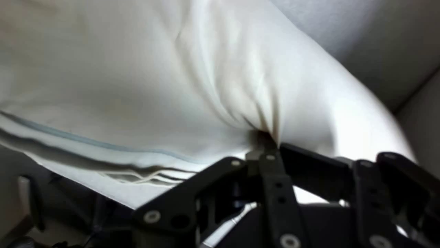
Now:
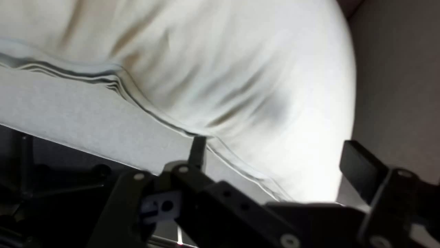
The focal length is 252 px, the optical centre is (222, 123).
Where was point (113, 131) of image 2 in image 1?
hidden
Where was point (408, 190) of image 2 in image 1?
on the gripper
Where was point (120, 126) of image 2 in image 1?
hidden
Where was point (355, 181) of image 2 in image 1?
on the gripper
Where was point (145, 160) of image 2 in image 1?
hidden
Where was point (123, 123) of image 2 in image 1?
hidden
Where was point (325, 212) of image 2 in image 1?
on the gripper
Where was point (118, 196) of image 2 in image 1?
on the gripper
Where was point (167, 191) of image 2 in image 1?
on the gripper
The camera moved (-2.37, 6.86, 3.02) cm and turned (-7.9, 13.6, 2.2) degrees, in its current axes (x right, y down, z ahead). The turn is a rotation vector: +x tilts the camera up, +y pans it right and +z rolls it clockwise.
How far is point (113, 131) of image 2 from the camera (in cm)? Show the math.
Match in image 1: hidden, so can't triangulate
Depth by eye ≈ 40.6 cm
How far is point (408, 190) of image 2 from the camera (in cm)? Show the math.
Match in image 1: it moves with the camera, so can't triangulate
Depth by eye ≈ 10.0 cm
